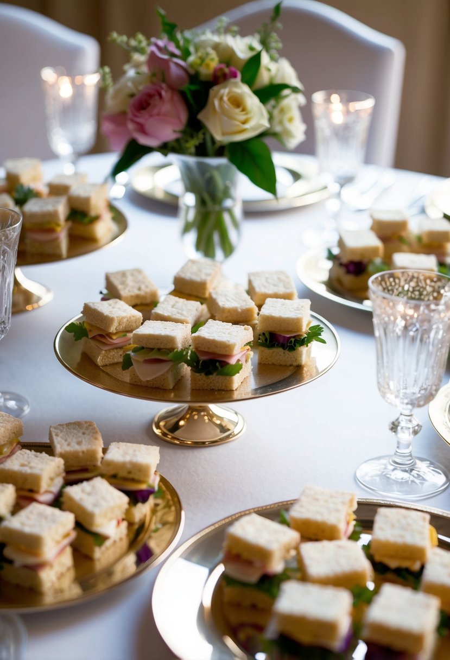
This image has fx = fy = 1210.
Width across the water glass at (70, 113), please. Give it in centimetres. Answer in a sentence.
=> The width across the water glass at (70, 113) works out to 7.0 centimetres.
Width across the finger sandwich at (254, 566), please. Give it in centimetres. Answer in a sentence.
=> The width across the finger sandwich at (254, 566) works out to 4.7 centimetres.
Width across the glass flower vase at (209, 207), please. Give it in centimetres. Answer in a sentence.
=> The width across the glass flower vase at (209, 207) works out to 7.2 centimetres.
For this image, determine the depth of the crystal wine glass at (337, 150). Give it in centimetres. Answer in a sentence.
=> The z-distance from the camera to the crystal wine glass at (337, 150) is 150.7 centimetres.
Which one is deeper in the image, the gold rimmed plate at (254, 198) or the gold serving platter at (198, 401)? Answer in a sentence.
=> When the gold serving platter at (198, 401) and the gold rimmed plate at (254, 198) are compared by camera distance, the farther is the gold rimmed plate.
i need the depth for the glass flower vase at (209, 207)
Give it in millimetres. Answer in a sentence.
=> The z-distance from the camera to the glass flower vase at (209, 207) is 1393 millimetres.
